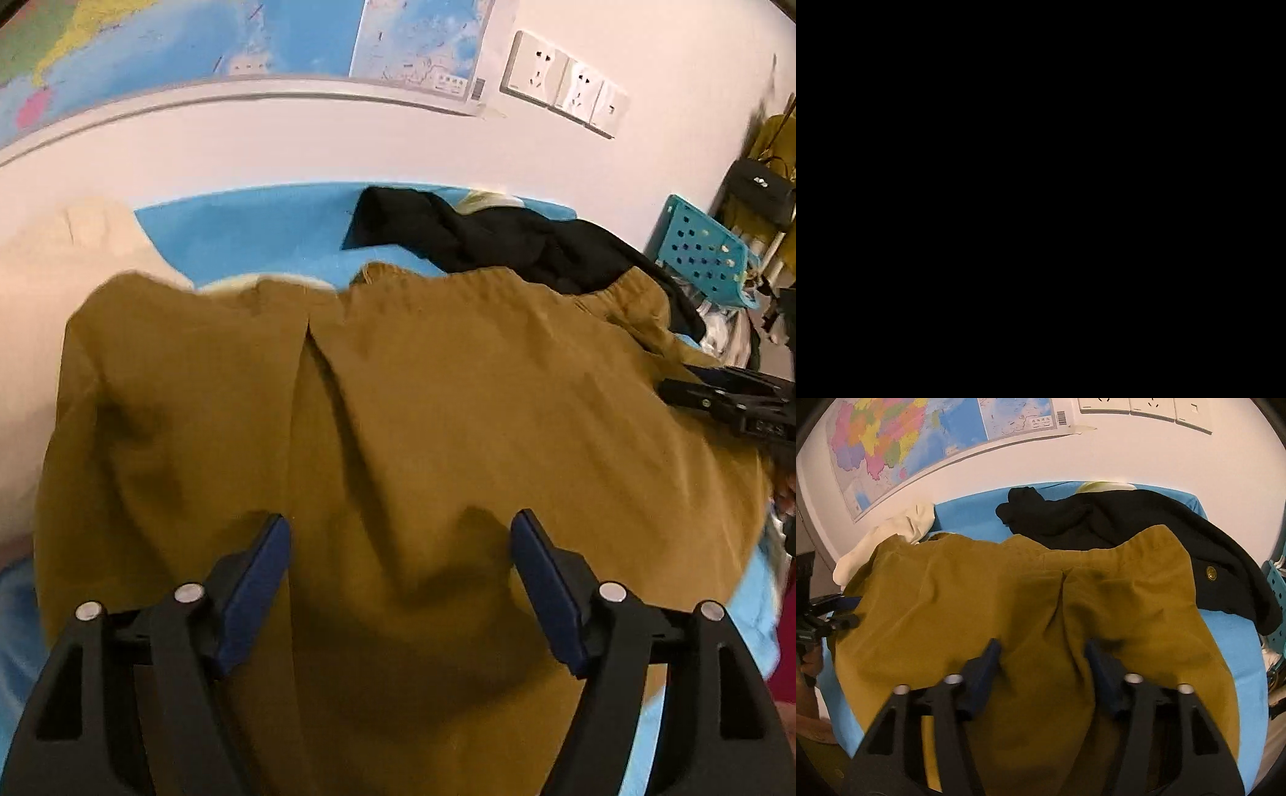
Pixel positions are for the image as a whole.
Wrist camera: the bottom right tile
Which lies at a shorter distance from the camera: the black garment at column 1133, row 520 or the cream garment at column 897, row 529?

the black garment

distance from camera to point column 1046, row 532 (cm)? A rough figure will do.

about 24cm

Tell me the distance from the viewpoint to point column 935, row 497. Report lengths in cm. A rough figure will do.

about 35cm

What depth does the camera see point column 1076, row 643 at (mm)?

about 105mm

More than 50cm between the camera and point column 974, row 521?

no

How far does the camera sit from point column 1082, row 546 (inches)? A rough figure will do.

about 8in

